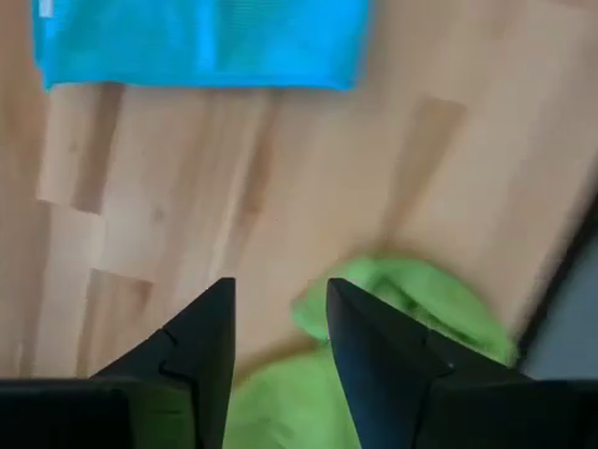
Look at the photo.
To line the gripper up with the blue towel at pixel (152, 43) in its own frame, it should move 0.069 m to the left and 0.077 m up.
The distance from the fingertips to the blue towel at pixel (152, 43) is 0.195 m.
